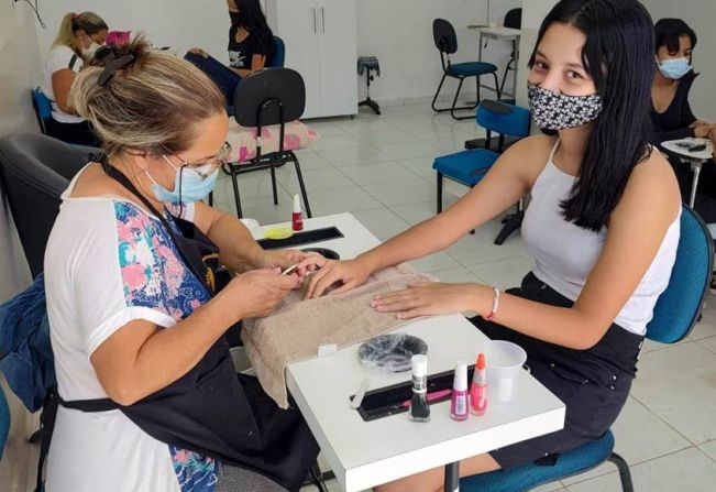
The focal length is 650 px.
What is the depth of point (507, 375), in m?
1.135
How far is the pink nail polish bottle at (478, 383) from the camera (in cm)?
105.9
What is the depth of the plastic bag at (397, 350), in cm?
120.8
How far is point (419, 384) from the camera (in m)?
1.040
